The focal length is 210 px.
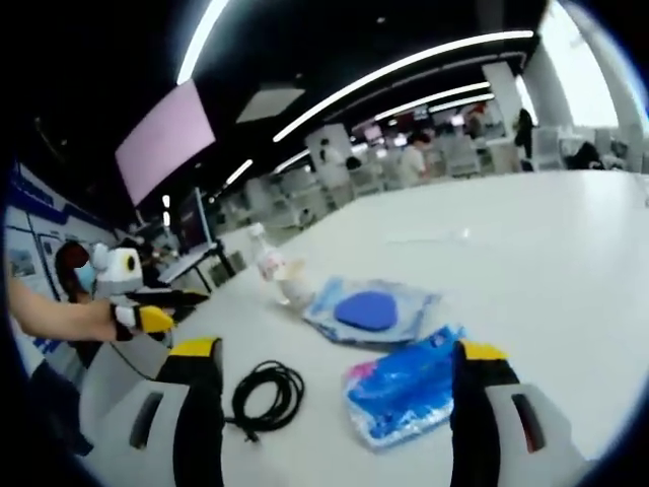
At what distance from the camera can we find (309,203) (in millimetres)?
4345

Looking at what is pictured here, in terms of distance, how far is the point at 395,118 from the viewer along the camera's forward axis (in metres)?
2.860

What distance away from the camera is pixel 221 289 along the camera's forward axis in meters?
0.712

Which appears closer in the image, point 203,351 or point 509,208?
point 203,351

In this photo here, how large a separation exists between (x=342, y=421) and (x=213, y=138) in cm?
88.3

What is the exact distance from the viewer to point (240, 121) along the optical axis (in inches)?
115.87

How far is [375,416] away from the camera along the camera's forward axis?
150 millimetres

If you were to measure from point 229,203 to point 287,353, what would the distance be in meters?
5.066

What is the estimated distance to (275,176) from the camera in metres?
4.788

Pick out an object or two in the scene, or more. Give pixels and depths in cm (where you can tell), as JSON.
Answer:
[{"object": "pouch", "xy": [367, 310], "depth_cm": 31.0}, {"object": "cable", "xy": [266, 396]}, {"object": "packet", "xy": [402, 391], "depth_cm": 15.9}, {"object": "table", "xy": [548, 265]}]

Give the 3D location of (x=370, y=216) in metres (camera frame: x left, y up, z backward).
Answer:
(-0.140, 0.121, -0.830)

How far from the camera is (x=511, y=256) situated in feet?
0.917

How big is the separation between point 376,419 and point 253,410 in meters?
0.165

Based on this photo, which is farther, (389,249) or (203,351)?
(389,249)

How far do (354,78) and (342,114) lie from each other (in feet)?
4.451

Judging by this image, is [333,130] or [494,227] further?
[333,130]

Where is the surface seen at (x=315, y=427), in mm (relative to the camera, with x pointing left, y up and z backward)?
(20, -191, -168)

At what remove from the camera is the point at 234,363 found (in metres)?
0.308
